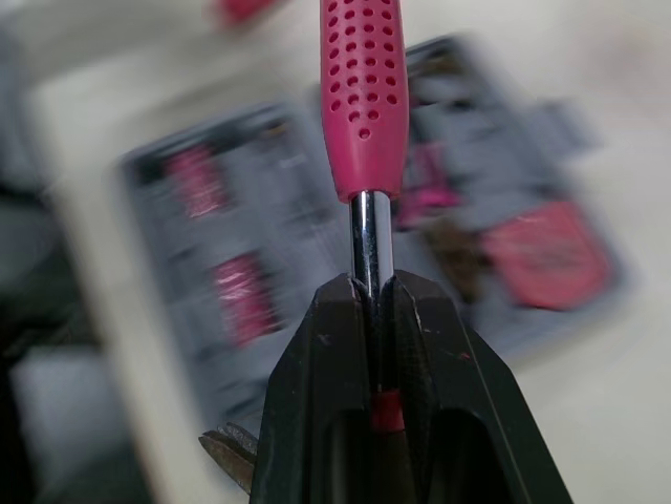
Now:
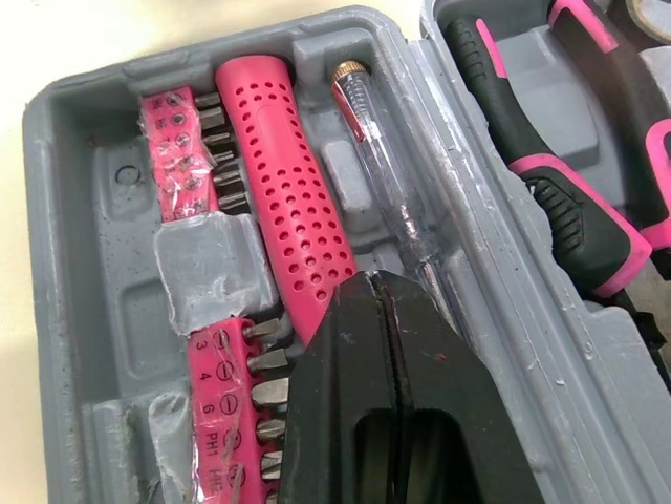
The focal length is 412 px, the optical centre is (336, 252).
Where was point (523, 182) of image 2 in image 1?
hidden
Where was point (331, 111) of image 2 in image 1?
[250, 158]
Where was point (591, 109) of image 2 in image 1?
hidden
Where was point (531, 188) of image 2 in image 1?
hidden
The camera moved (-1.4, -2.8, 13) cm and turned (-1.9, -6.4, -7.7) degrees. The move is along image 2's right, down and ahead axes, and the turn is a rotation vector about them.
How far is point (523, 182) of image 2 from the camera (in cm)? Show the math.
In image 1: hidden, so can't triangulate
Depth by eye: about 11.6 cm
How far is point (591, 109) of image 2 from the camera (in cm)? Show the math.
In image 1: hidden, so can't triangulate
Depth by eye: about 12.9 cm
